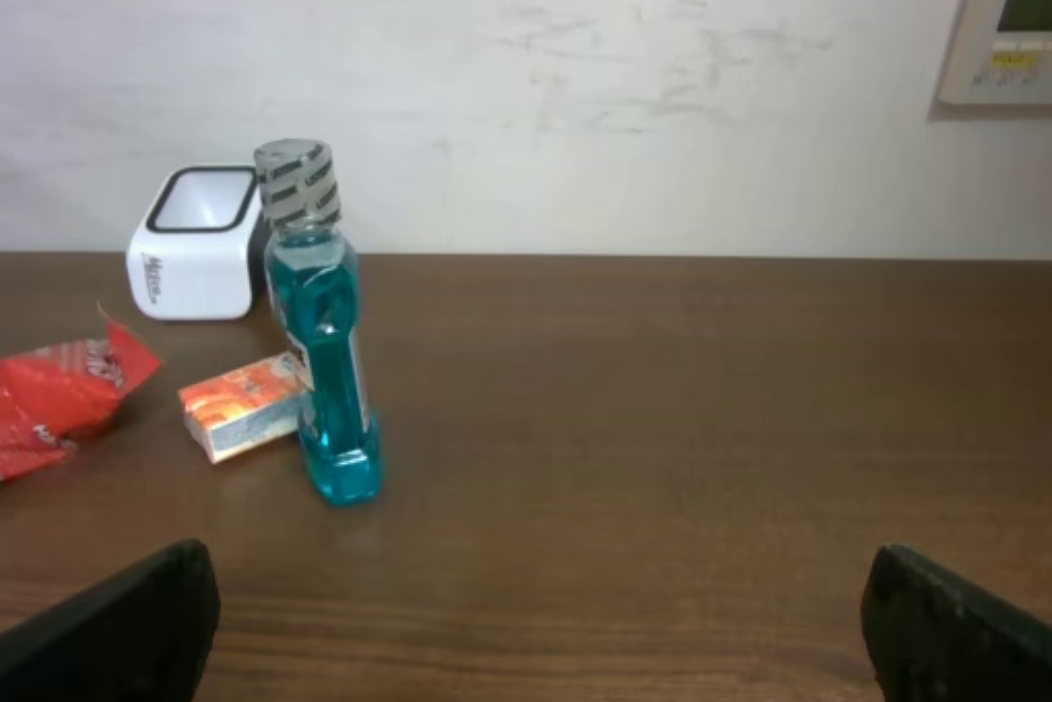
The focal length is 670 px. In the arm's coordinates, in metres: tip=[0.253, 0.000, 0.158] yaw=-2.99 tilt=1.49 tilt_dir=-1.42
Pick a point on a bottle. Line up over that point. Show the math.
Bottle: at (310, 259)
Spot straight below the gripper: below the picture
Gap right in the picture ≈ -0.096 m
Gap up in the picture ≈ 0.192 m
Picture right, in the arm's axes = (cos(yaw), sin(yaw)) = (cos(-2.99), sin(-2.99)) = (-0.989, -0.151)
Picture up, in the arm's axes = (-sin(yaw), cos(yaw)) = (0.151, -0.989)
Move = gap right * picture right + gap up * picture up = -0.096 * (-0.989, -0.151) + 0.192 * (0.151, -0.989) = (0.124, -0.175) m
Target = tip + move = (0.253, 0.000) + (0.124, -0.175) = (0.377, -0.175) m
Length of the move = sqrt(0.124^2 + (-0.175)^2) = 0.214 m
Lined up before moving (within 0.02 m)? 0.214 >= 0.02, so no
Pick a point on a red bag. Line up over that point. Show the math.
Red bag: at (3, 428)
Spot straight below the gripper: below the picture
Gap right in the picture ≈ -0.278 m
Gap up in the picture ≈ 0.206 m
Picture right, in the arm's axes = (cos(yaw), sin(yaw)) = (cos(-2.99), sin(-2.99)) = (-0.989, -0.151)
Picture up, in the arm's axes = (-sin(yaw), cos(yaw)) = (0.151, -0.989)
Move = gap right * picture right + gap up * picture up = -0.278 * (-0.989, -0.151) + 0.206 * (0.151, -0.989) = (0.306, -0.162) m
Target = tip + move = (0.253, 0.000) + (0.306, -0.162) = (0.559, -0.162) m
Length of the move = sqrt(0.306^2 + (-0.162)^2) = 0.346 m
Lined up before moving (within 0.02 m)? 0.346 >= 0.02, so no
